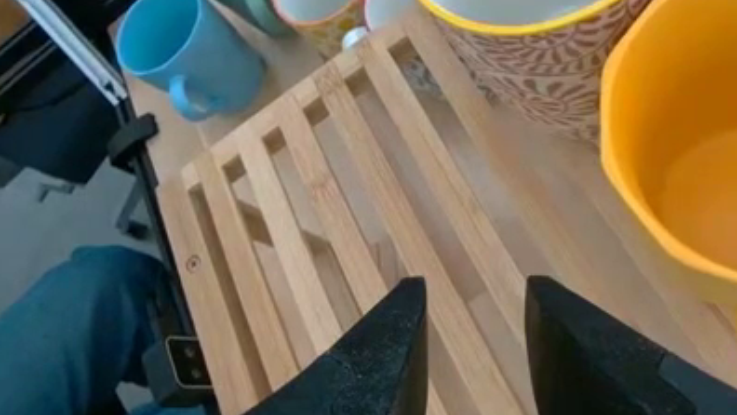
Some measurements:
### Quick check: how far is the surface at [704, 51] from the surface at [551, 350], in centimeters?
around 12.5 cm

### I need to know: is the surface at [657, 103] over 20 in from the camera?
nope

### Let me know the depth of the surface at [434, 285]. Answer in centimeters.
around 25.5 cm

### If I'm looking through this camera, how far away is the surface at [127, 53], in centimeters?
around 51.6 cm

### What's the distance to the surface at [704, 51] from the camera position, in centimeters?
around 16.5 cm

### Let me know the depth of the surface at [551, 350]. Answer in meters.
around 0.087 m

